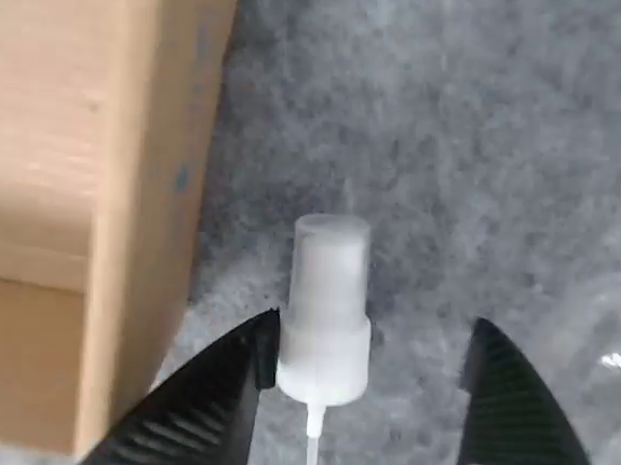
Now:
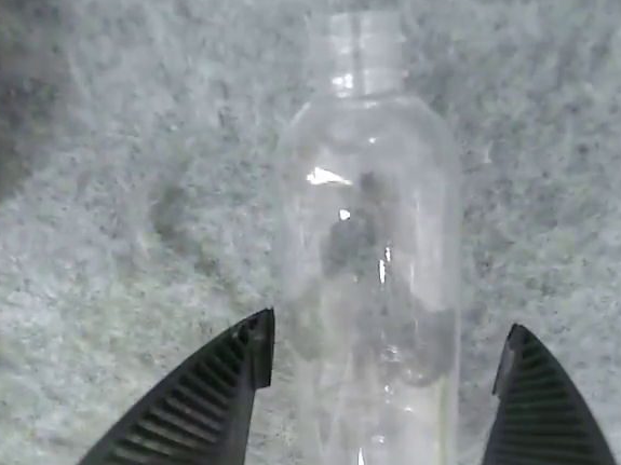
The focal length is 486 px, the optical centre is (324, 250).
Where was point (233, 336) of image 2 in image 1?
on the gripper
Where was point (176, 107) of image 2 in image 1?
[435, 222]
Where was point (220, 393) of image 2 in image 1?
on the gripper
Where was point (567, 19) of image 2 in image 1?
out of view
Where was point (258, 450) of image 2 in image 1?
out of view
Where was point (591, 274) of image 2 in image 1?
out of view
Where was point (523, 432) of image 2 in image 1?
on the gripper
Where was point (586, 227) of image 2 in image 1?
out of view
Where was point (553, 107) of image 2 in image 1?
out of view
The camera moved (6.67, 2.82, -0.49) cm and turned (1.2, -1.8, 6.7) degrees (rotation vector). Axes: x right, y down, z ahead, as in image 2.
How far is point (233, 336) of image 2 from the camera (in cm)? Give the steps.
Match in image 1: it moves with the camera, so can't triangulate
Depth ≈ 11.7 cm
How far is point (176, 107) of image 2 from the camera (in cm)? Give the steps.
Match in image 1: (435, 222)
Lens distortion: small
Without the rotation = (435, 222) rotated by (-1.2, 1.8, -6.7) degrees = (448, 218)
Parallax in x = 448 - 176 = 272 px
Pixels from centre = 448 - 324 = 124 px
Depth = (focal length * move right - pixels from centre * move ahead) / parallax = (486 * 6.67 - 124 * (-0.49)) / 272 = (3241.62 - (-60.76)) / 272 = 3302.38 / 272 = 12.1 cm
